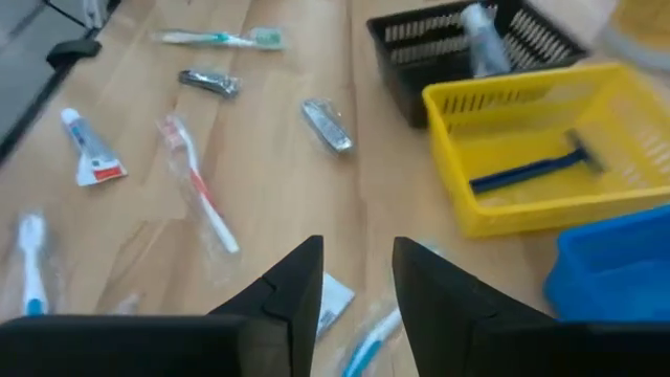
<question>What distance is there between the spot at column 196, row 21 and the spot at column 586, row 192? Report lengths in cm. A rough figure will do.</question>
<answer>47 centimeters</answer>
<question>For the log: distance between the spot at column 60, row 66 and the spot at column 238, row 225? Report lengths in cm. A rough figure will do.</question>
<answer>34 centimeters</answer>
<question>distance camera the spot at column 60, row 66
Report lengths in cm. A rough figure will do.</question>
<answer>41 centimeters</answer>
